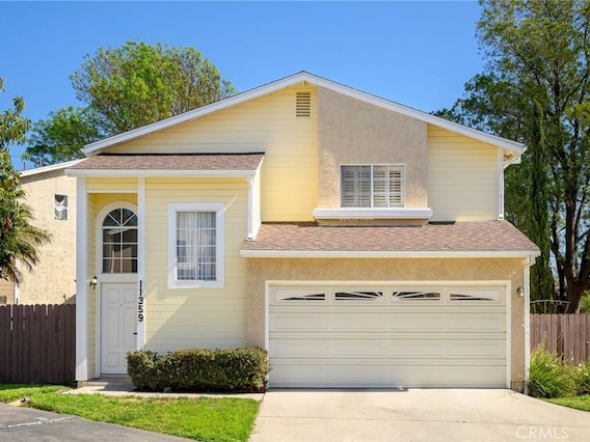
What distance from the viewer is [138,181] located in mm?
13959

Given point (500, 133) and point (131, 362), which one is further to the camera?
point (500, 133)

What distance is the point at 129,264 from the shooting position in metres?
14.9

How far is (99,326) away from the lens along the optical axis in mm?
14504

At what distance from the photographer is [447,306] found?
13.8 m

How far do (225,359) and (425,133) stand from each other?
7039 mm

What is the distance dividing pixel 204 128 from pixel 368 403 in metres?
7.58

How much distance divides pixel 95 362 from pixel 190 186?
451cm

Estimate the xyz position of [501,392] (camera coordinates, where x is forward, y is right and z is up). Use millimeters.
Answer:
(13211, 4264, -3555)

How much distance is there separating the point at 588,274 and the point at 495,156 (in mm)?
13923

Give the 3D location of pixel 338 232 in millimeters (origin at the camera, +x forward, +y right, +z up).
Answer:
(14535, 978, -271)

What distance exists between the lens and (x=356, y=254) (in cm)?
1329

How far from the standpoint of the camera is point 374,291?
13.9m

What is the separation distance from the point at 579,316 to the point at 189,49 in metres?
26.9

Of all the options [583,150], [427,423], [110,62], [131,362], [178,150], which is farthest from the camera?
[110,62]

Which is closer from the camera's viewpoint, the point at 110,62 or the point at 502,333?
the point at 502,333

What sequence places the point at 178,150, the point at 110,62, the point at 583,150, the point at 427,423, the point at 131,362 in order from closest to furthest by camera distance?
the point at 427,423, the point at 131,362, the point at 178,150, the point at 583,150, the point at 110,62

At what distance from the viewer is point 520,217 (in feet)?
84.1

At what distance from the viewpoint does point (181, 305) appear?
13744 mm

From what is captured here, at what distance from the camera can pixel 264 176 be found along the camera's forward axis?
15417 mm

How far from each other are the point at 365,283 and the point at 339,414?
3.33 metres

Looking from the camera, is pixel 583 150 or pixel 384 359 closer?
pixel 384 359

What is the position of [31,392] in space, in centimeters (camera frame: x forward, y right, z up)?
(1304, -532, -348)
